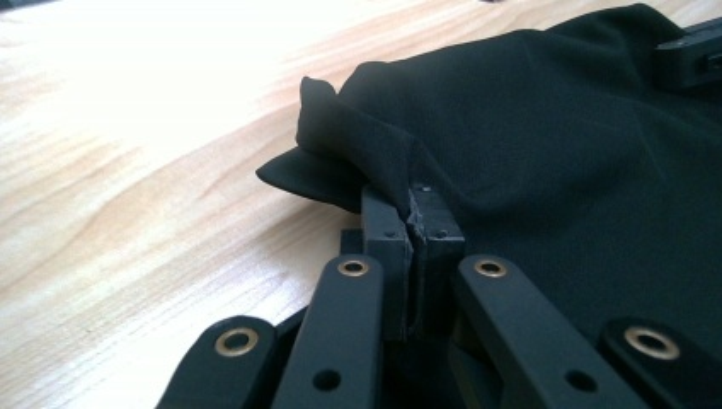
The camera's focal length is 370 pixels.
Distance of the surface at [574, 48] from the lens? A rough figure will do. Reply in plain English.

Roughly 20 cm from the viewpoint.

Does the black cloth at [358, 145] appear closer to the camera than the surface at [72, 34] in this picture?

Yes.

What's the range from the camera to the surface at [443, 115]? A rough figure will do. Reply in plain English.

Depth: 17 cm.

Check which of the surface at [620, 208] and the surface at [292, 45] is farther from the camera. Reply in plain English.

The surface at [292, 45] is further.

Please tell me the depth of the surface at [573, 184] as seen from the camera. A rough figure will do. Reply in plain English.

I'd estimate 17 cm.

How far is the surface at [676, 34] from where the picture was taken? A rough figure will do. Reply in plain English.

Its depth is about 20 cm.

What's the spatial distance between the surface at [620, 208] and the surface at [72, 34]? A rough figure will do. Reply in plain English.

Best guess: 28 cm.

